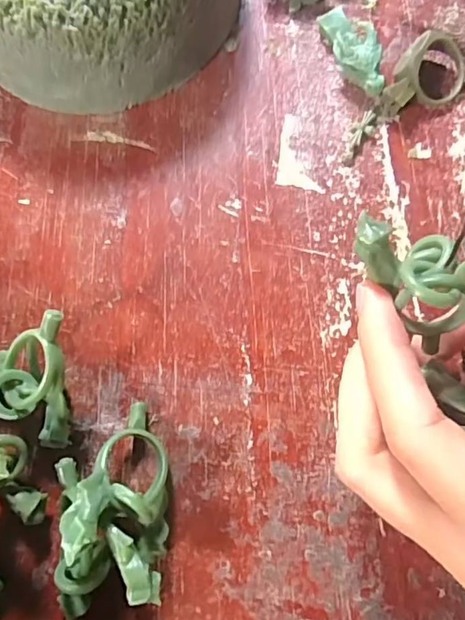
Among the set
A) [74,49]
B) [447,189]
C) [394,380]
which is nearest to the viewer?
[394,380]

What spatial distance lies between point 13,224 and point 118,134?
5.2 cm

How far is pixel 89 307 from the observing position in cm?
18.4

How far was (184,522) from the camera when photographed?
0.564 feet

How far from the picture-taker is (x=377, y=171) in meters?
0.19

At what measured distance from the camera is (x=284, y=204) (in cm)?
18.8

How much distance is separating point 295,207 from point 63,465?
0.389 feet

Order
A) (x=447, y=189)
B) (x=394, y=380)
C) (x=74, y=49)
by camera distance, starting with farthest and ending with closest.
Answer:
(x=447, y=189) > (x=74, y=49) > (x=394, y=380)

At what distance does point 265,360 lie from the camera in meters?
0.18

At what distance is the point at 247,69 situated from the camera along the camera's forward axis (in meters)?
0.20

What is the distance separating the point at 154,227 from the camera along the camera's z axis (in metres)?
0.19

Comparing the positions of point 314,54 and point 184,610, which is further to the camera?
point 314,54

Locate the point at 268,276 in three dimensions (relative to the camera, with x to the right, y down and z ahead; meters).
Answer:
(0.013, -0.013, 0.183)

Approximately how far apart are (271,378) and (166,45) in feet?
0.40

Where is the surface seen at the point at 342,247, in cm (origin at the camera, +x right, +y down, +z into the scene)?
(4.1, -2.4, 18.5)

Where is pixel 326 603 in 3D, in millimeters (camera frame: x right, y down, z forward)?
(30, 93, 166)

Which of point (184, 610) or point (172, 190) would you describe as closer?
point (184, 610)

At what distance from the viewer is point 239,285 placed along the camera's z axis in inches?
7.22

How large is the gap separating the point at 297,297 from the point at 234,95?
0.08 metres

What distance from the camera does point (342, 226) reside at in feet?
0.61

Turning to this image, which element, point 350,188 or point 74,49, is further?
point 350,188

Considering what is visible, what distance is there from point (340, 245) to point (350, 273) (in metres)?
0.01

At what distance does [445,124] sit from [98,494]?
0.18m
